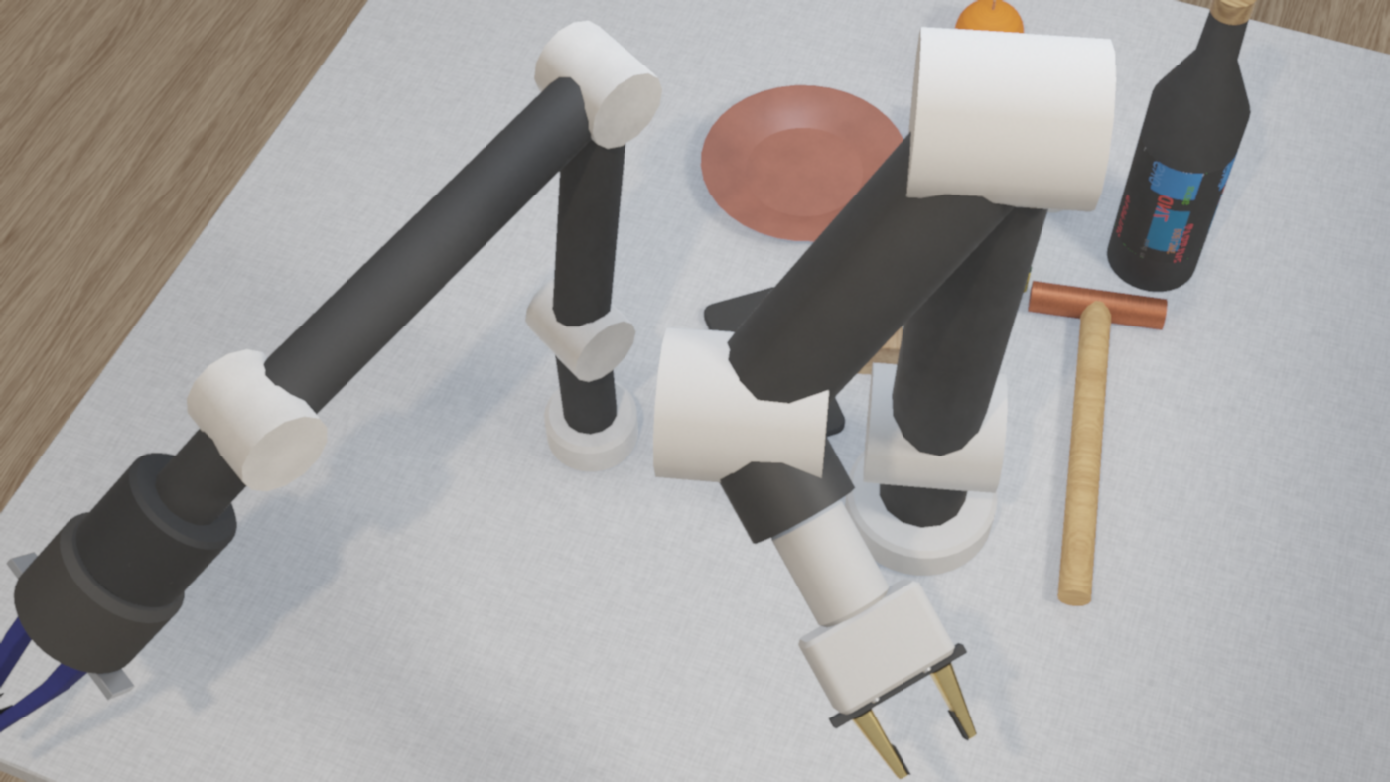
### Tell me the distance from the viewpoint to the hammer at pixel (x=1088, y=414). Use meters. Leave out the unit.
1.37

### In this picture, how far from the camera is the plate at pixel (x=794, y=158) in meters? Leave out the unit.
1.56

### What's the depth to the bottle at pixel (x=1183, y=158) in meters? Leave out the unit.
1.34

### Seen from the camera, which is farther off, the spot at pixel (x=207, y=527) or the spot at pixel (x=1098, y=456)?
spot at pixel (x=1098, y=456)

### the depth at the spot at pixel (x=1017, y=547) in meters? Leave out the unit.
1.33

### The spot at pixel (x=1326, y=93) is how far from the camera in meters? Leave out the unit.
1.60

